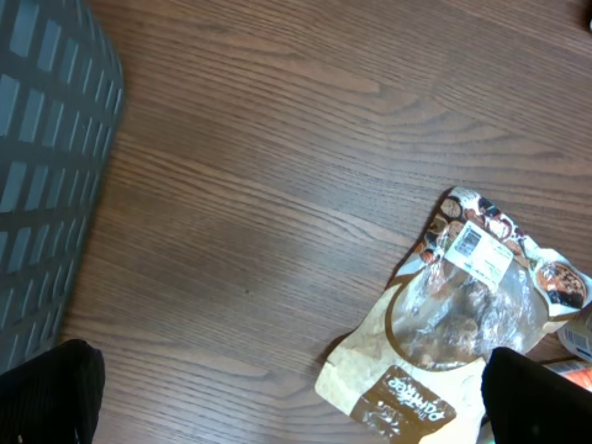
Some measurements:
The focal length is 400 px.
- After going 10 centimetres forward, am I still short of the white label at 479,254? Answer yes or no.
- Yes
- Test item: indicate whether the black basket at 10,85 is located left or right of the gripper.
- Left
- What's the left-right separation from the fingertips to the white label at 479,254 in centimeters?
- Right 16.3 centimetres
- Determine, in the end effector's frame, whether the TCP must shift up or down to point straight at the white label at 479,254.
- Down
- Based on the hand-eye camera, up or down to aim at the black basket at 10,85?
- Up
